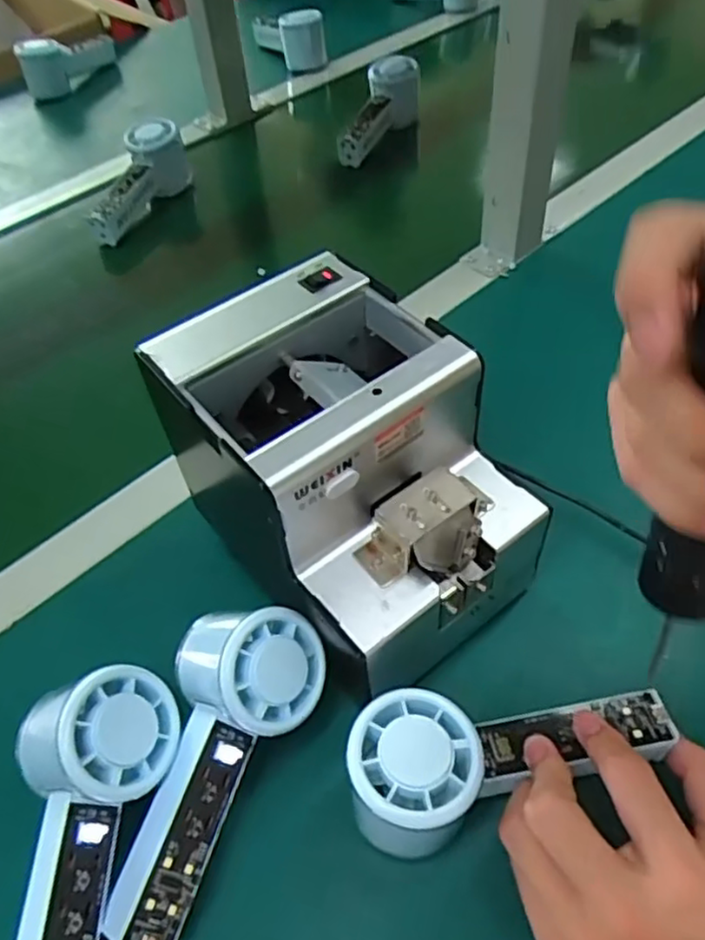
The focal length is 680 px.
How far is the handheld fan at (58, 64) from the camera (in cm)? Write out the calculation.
Opposite edges: (22, 74), (116, 53)
Physical size ≈ 13.4 cm
Size in the image = √((116 − 22)² + (74 − 53)²) = 96 px
Depth = focal length × physical size ÷ size in the image = 680 × 13.4 ÷ 96 = 94.9 cm
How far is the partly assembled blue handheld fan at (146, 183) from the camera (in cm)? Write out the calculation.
Opposite edges: (88, 222), (184, 145)
Physical size ≈ 13.1 cm
Size in the image = √((184 − 88)² + (222 − 145)²) = 123 px
Depth = focal length × physical size ÷ size in the image = 680 × 13.1 ÷ 123 = 72.4 cm
